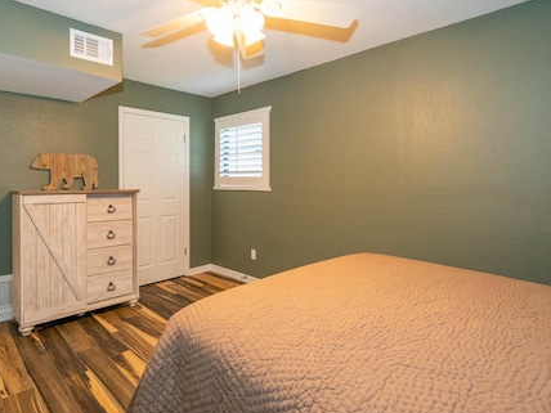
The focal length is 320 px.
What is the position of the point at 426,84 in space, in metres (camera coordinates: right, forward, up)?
(1.14, 2.56, 0.95)

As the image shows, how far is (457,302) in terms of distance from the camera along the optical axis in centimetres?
136

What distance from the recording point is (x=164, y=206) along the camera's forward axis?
3.77 m

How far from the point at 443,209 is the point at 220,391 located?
2218 millimetres

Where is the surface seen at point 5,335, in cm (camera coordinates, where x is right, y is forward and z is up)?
(-211, 233, -100)

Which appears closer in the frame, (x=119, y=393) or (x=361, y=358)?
(x=361, y=358)

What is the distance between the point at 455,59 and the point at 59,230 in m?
3.32

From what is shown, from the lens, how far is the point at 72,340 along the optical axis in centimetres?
232

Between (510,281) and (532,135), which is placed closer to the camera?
(510,281)

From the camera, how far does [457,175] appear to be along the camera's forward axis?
2483mm

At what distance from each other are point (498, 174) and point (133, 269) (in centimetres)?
307

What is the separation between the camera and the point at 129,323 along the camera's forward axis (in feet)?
8.71

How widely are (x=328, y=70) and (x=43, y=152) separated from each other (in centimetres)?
280

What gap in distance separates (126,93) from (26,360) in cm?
261

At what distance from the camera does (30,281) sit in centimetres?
235

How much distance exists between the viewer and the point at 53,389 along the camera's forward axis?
1780 millimetres

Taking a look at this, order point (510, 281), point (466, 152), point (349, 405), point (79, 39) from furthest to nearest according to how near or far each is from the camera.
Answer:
point (466, 152), point (79, 39), point (510, 281), point (349, 405)

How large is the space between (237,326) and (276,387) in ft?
0.91

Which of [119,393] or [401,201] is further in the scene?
[401,201]

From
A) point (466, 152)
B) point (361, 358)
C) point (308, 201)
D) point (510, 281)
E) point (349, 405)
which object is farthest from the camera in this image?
point (308, 201)

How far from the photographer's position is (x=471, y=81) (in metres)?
2.38

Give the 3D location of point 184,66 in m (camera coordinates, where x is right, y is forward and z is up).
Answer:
(-0.90, 2.99, 1.38)

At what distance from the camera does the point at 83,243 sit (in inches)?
103
